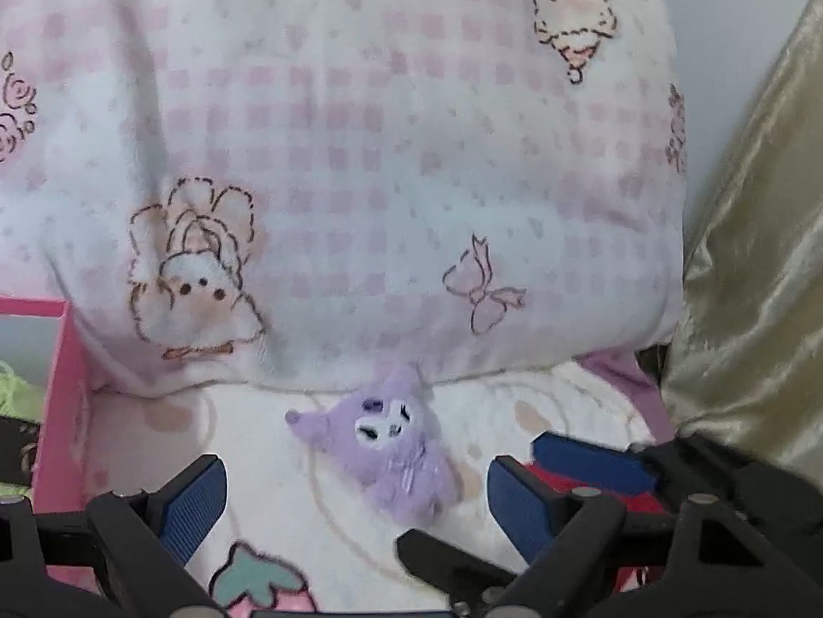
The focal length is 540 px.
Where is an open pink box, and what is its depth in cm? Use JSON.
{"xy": [59, 398], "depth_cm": 26.8}
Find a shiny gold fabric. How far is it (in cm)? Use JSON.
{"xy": [808, 253], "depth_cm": 53.9}
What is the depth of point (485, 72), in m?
0.346
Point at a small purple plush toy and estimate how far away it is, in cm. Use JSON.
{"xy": [388, 452], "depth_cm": 35.8}
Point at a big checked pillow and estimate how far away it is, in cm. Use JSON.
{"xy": [302, 131], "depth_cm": 34.0}
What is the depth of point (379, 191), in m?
0.366
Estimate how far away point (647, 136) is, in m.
0.388
